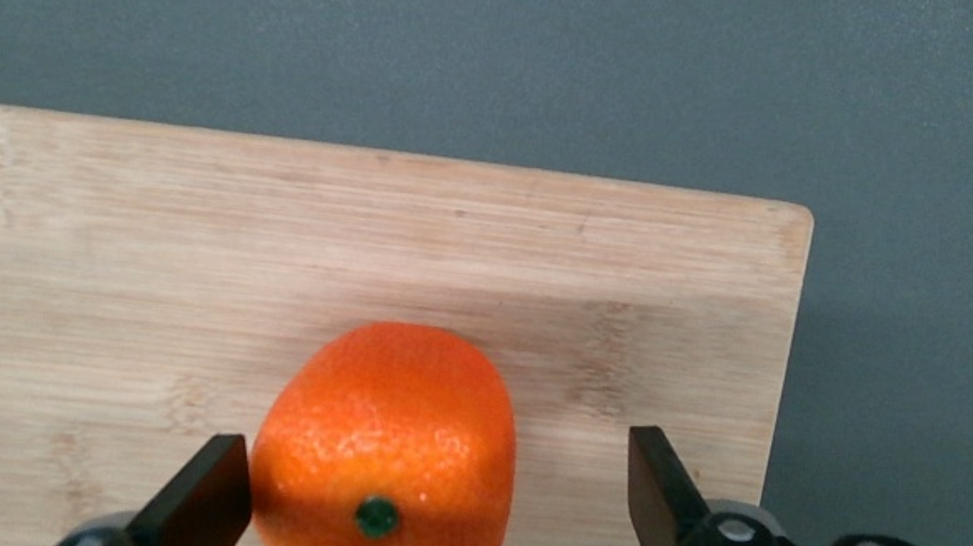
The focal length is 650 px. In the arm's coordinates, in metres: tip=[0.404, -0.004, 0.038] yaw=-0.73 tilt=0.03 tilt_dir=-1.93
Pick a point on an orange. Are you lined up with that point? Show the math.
Orange: at (387, 461)
Where the gripper would land: (442, 470)
Error right in the picture: about -0.010 m
Error up in the picture: about 0.015 m
Picture right, in the arm's axes = (cos(yaw), sin(yaw)) = (cos(-0.73), sin(-0.73)) = (0.745, -0.667)
Picture up, in the arm's axes = (-sin(yaw), cos(yaw)) = (0.667, 0.745)
Move = error right * picture right + error up * picture up = -0.010 * (0.745, -0.667) + 0.015 * (0.667, 0.745) = (0.003, 0.018) m
Target = tip + move = (0.404, -0.004) + (0.003, 0.018) = (0.407, 0.014) m
Distance to move = sqrt(0.003^2 + 0.018^2) = 0.018 m
Lined up (within 0.02 m)? 0.018 < 0.02, so yes
